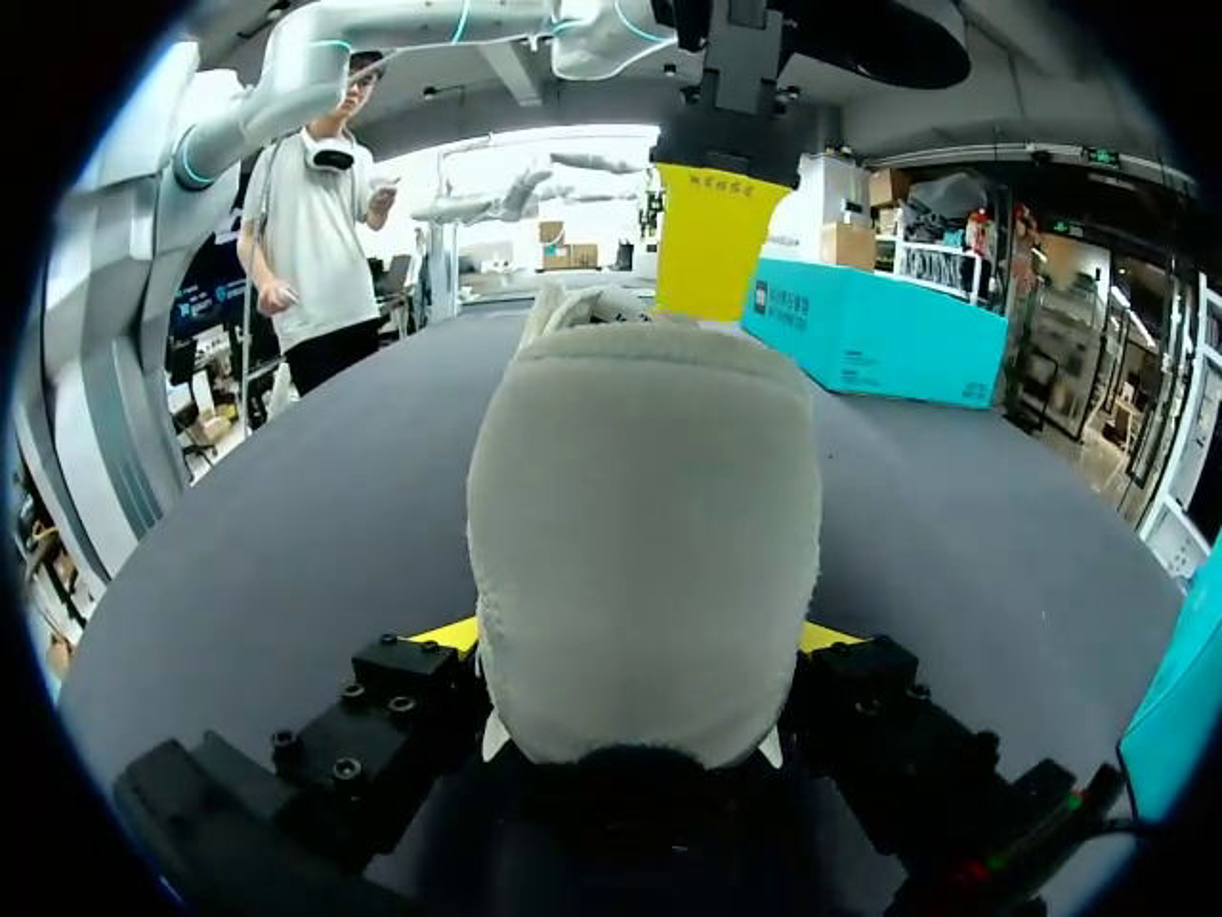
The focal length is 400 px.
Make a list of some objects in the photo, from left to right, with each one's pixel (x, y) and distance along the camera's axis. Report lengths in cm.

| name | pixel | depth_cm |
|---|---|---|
| brown cardboard box | [548, 232] | 360.6 |
| brown cardboard box | [552, 256] | 379.4 |
| brown cardboard box | [583, 255] | 382.0 |
| brown cardboard box | [841, 243] | 212.4 |
| turquoise cardboard box | [854, 331] | 36.4 |
| brown cardboard box | [886, 188] | 298.4 |

